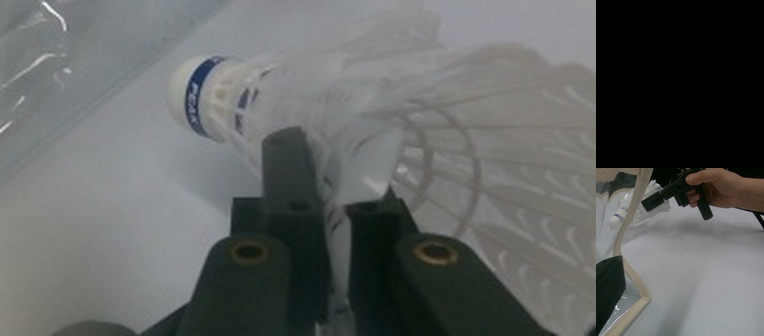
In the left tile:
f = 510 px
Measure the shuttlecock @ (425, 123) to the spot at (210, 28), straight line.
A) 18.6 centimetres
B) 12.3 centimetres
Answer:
B) 12.3 centimetres
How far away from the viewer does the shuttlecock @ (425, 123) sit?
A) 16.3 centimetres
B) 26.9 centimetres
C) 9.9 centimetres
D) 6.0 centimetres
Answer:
A) 16.3 centimetres
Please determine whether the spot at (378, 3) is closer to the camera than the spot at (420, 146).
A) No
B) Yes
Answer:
A) No
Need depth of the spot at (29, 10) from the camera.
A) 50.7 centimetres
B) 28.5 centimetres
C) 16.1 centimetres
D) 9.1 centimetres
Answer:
B) 28.5 centimetres
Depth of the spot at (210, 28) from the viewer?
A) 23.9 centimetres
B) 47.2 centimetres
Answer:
A) 23.9 centimetres
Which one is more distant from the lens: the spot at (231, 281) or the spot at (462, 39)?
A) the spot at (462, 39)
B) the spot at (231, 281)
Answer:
A) the spot at (462, 39)
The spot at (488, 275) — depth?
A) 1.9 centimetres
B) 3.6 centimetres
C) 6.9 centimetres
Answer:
C) 6.9 centimetres
